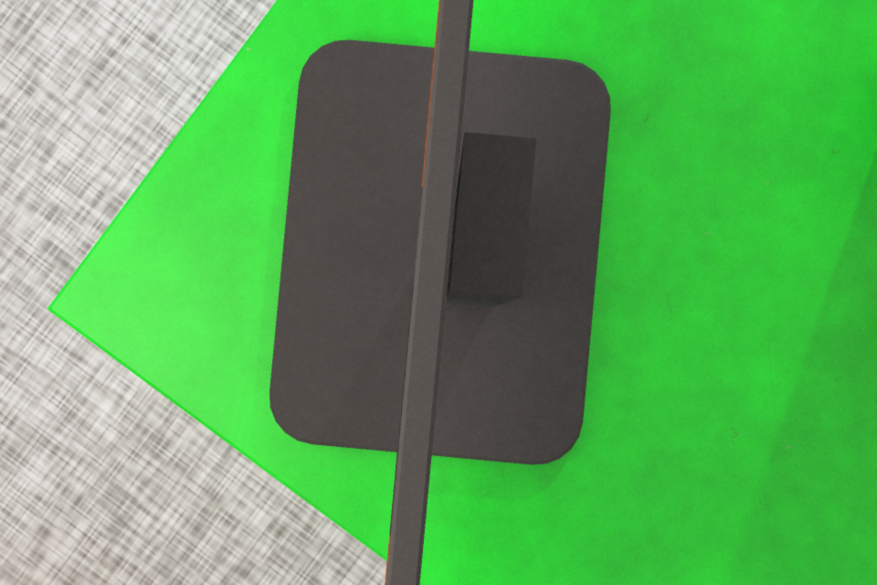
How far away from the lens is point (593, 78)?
751 millimetres

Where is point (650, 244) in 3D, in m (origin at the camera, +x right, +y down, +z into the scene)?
(0.116, -0.026, 0.759)

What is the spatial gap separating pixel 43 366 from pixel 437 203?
3.682ft

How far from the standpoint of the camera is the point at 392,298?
2.456 ft

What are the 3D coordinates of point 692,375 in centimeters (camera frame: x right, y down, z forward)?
(13.9, 4.5, 75.8)

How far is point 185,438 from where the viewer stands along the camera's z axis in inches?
54.20

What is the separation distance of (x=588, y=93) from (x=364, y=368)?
0.629ft

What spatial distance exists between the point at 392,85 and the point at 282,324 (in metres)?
0.142

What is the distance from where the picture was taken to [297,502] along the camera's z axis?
1.375 metres

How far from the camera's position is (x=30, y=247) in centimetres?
138.1

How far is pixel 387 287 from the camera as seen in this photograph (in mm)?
749

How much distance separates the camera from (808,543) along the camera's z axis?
0.755m

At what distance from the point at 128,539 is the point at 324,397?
699 mm

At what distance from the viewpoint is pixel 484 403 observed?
74.7cm

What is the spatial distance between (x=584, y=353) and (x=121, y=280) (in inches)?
10.03

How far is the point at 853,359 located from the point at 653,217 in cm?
13.4

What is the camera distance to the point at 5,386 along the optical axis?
1378mm

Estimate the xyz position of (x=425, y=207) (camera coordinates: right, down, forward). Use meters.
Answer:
(-0.003, -0.020, 0.331)
